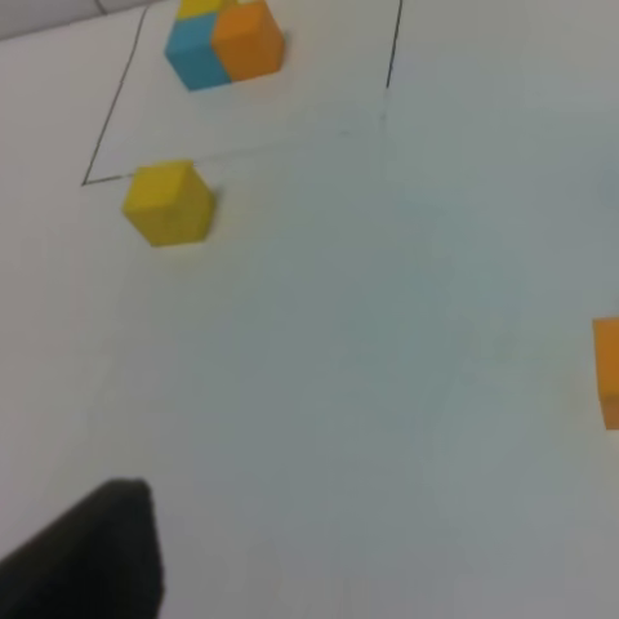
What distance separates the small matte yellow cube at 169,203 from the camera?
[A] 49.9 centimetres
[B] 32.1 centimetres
A
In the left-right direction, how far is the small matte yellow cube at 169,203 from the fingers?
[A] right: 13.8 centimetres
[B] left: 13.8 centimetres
B
